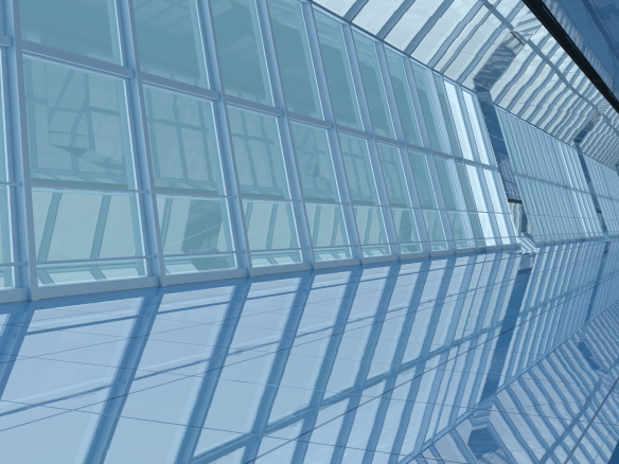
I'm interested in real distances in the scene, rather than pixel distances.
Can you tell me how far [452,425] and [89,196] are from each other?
131 feet

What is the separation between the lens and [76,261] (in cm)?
916

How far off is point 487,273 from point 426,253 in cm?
469

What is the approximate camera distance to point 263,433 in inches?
158

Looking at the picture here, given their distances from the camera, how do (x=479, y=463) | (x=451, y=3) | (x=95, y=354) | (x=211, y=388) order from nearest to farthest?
(x=479, y=463), (x=211, y=388), (x=95, y=354), (x=451, y=3)

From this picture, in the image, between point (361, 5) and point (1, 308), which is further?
point (361, 5)

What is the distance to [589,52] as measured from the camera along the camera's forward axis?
1500 centimetres

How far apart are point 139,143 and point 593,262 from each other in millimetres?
12671

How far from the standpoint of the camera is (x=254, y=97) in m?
37.6

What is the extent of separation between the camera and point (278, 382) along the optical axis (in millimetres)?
5105

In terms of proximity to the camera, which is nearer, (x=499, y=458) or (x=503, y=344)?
(x=499, y=458)

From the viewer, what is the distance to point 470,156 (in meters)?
23.7

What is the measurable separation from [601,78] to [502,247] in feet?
20.9

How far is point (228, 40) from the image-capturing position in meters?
39.6

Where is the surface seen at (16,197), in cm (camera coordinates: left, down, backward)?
(259, -34, -862)

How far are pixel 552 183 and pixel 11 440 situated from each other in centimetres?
3602

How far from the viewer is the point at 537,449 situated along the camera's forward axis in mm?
3894

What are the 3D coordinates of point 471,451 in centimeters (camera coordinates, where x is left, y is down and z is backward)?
(-62, 78, -383)

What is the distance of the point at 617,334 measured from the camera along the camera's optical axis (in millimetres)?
7649

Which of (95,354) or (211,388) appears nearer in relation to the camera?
(211,388)

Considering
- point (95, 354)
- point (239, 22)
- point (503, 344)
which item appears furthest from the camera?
point (239, 22)

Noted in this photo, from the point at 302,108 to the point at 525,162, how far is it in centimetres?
2080

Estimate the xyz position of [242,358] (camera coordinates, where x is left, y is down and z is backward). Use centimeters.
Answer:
(38, 68, -583)
